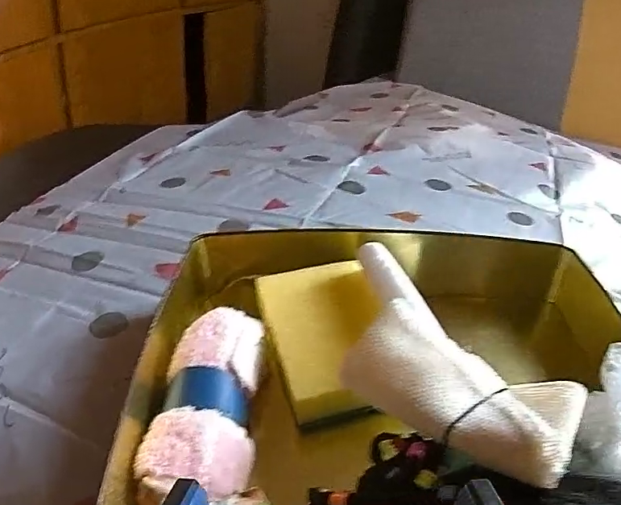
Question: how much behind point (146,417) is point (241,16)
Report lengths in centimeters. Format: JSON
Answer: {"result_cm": 107.5}

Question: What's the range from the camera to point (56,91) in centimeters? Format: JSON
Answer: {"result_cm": 83.6}

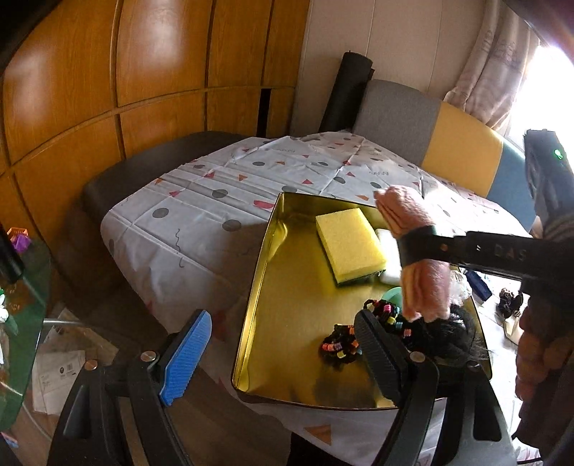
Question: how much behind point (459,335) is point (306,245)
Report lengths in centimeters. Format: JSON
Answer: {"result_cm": 17.2}

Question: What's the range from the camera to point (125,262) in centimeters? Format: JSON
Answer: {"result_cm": 27.7}

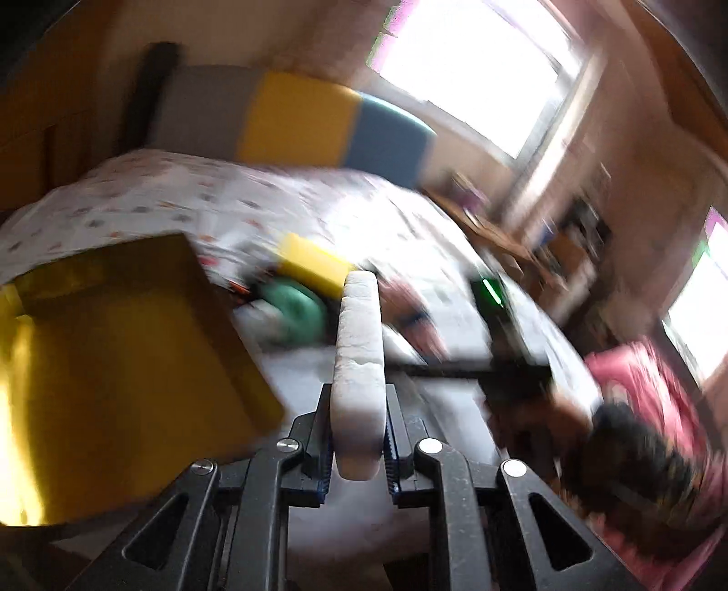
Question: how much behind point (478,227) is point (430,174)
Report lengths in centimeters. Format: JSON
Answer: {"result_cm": 24.3}

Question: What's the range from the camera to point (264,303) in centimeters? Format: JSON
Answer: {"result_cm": 28.4}

